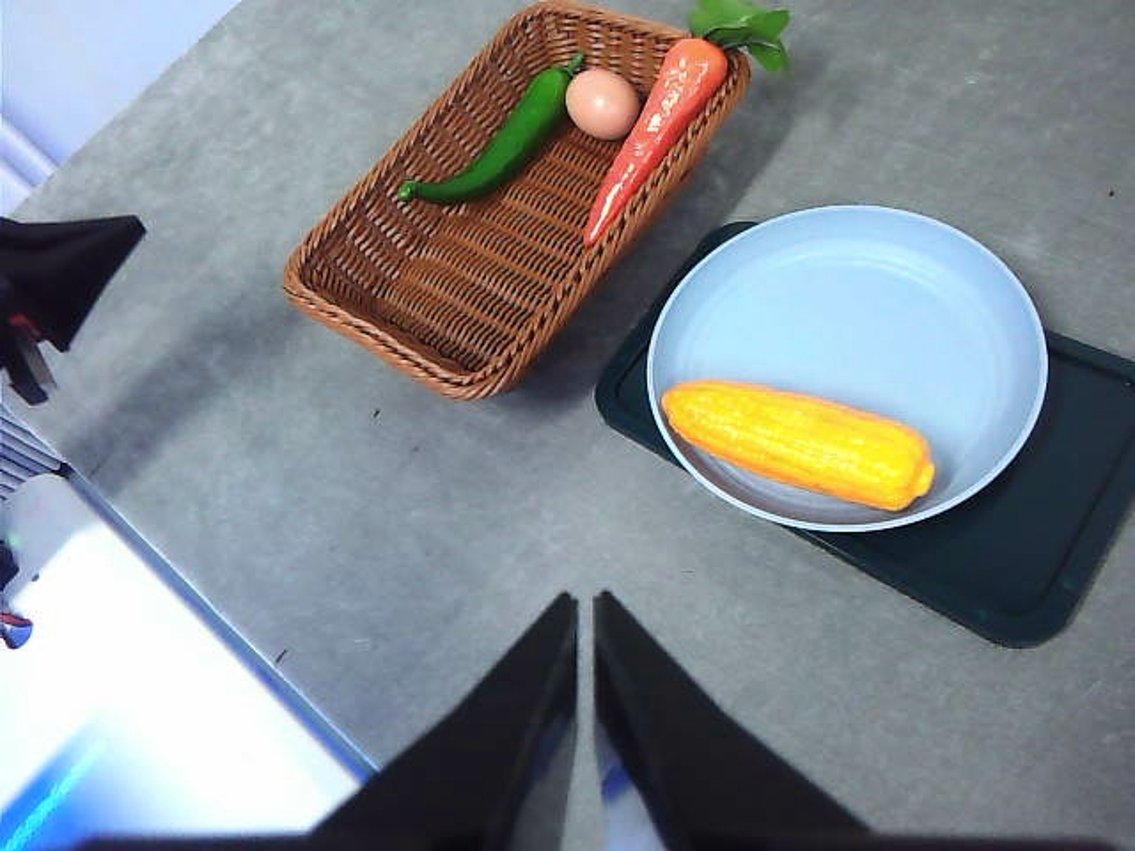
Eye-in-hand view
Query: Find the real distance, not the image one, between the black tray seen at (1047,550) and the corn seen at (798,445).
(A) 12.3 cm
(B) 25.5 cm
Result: (A) 12.3 cm
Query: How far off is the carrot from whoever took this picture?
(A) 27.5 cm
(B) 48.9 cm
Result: (B) 48.9 cm
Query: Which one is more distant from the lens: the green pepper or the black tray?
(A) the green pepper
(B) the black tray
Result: (A) the green pepper
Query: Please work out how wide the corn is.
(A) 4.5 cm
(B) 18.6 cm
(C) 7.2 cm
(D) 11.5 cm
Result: (A) 4.5 cm
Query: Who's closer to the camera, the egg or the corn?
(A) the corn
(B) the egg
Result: (A) the corn
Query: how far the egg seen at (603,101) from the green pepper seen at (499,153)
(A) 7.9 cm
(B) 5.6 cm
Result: (A) 7.9 cm
